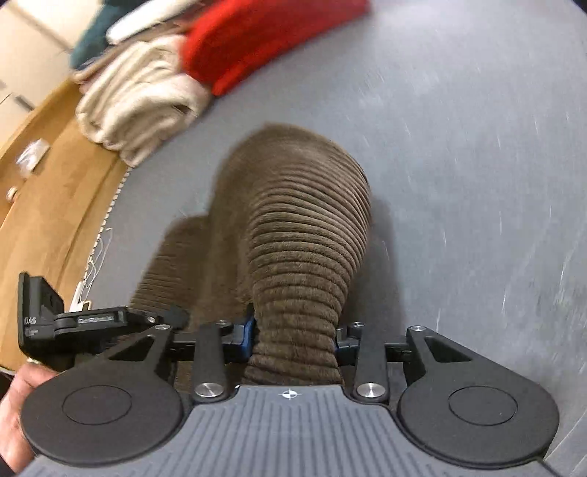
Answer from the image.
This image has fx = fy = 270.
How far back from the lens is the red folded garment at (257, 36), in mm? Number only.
614
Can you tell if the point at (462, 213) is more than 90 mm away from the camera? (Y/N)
Y.
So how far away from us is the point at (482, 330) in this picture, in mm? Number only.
153
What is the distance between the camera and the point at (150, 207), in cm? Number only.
66.7
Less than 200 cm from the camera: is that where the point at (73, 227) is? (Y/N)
Y.
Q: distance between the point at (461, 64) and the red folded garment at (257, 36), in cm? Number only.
61.3
